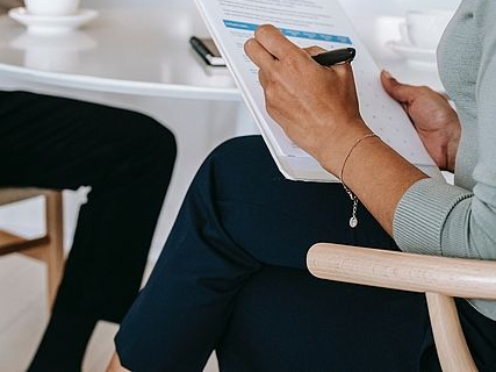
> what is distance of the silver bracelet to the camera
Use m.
roughly 1.45 m
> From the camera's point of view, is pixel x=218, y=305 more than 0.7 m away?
yes
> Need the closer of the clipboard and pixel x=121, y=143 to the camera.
the clipboard
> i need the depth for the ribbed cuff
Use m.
roughly 1.34 m
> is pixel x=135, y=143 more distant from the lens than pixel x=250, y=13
yes
